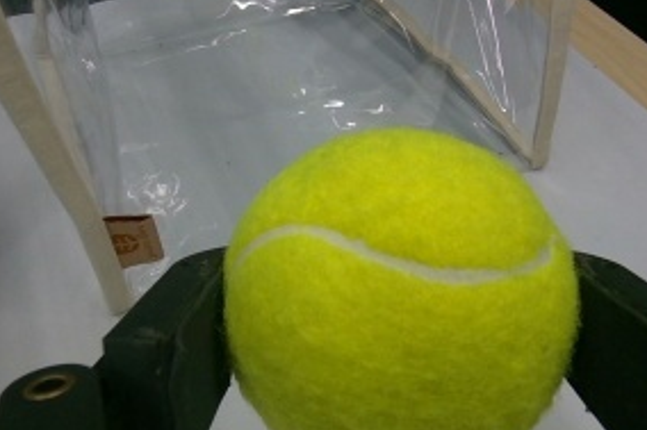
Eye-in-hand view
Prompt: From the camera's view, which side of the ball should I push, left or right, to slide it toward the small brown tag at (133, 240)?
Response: right

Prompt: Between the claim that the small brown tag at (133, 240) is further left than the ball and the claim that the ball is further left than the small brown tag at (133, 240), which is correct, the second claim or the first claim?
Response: the first claim

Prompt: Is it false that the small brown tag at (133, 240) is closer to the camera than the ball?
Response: yes

